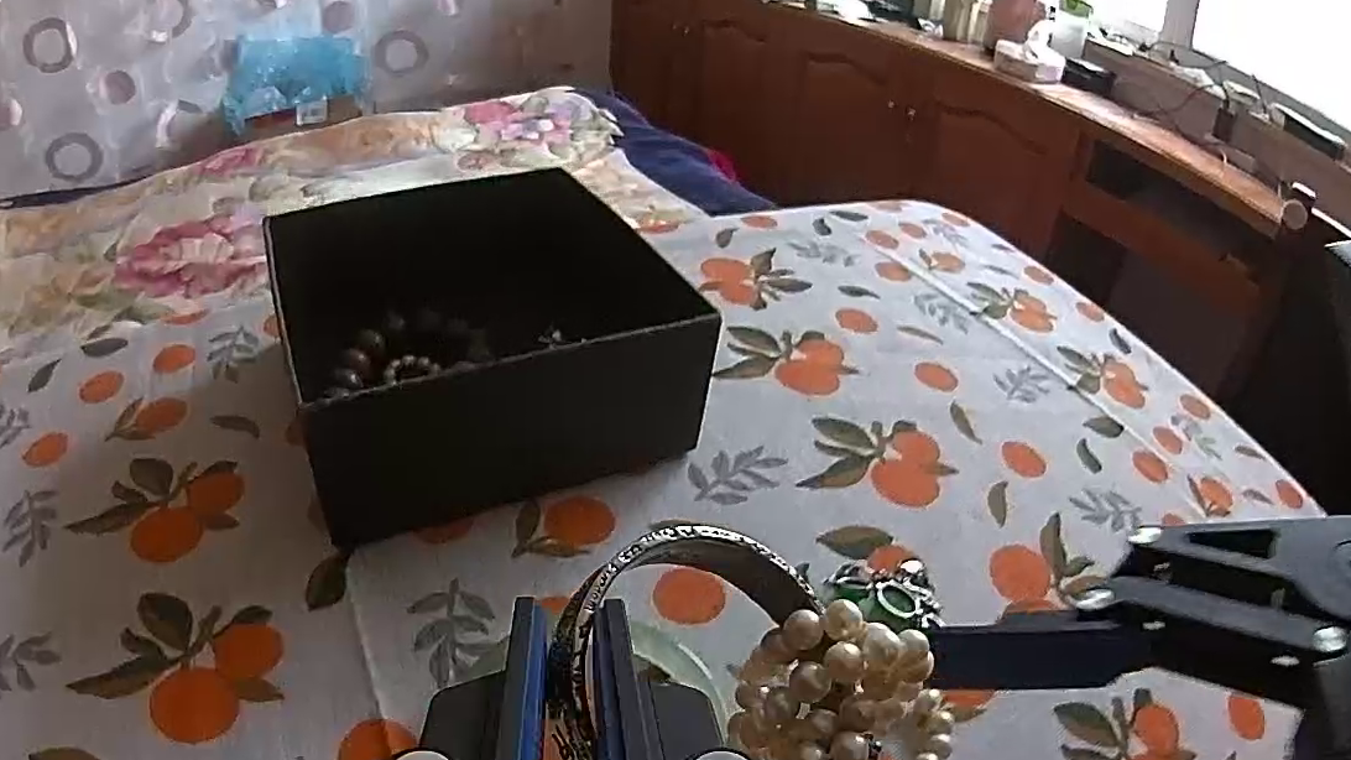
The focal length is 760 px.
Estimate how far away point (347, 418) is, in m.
0.193
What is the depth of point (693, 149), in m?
1.289
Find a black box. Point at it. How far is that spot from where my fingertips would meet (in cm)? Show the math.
Where the fingertips would meet: pixel (569, 631), depth ≈ 13.1 cm
Black box: pixel (523, 446), depth ≈ 22.6 cm
Forward = object depth - fingertip depth = 22.6 - 13.1 = 9.5 cm
Right of the fingertips ≈ -1.4 cm
Down from the fingertips ≈ -3.1 cm
Total distance = √(forward² + right² + down²) = √(9.5² + (-1.4)² + (-3.1)²) = 10.1 cm
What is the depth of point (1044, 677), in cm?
14.5
